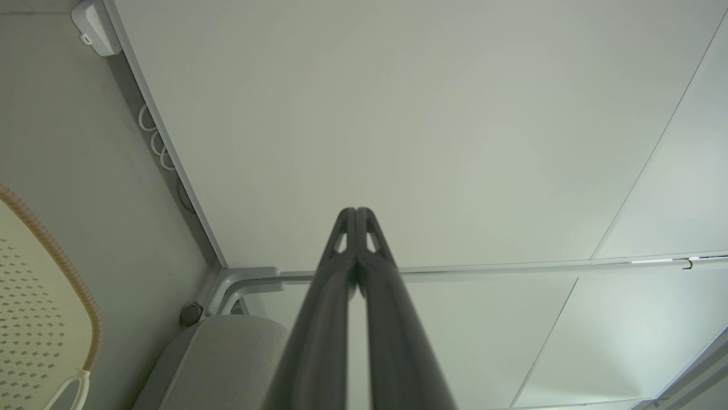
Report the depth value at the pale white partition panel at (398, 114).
Around 24 inches
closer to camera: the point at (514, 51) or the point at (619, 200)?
The point at (514, 51)
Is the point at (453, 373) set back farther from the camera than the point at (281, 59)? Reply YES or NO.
YES
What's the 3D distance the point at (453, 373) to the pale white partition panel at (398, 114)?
Around 48 inches
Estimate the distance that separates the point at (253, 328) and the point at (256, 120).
Around 19 inches
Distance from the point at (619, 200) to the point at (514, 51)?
Around 21 inches
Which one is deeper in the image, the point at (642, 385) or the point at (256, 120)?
The point at (642, 385)
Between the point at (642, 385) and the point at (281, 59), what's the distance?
Around 87 inches
